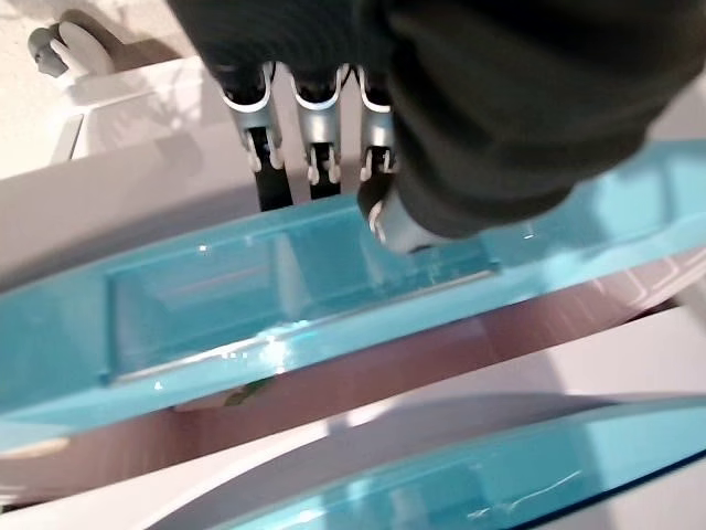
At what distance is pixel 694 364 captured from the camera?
6.11 inches

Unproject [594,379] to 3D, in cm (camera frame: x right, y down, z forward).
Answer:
(11.0, 3.9, 15.4)

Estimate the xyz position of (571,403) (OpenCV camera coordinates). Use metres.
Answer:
(0.097, 0.048, 0.149)

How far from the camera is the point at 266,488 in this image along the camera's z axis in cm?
13.9

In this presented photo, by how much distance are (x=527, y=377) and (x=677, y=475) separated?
59 mm

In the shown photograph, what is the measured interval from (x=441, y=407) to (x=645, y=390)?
0.292 feet

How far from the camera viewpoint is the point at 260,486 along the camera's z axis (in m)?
0.139

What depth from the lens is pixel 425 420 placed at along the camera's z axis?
14.9cm

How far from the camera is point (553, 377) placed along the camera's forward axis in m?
0.155

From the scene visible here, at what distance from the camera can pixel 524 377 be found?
15.6cm

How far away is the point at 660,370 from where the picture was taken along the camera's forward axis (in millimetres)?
155

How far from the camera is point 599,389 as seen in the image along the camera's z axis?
5.97 inches

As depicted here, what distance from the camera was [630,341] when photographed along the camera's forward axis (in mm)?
163

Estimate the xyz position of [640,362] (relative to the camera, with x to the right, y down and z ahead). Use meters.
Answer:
(0.133, 0.032, 0.157)
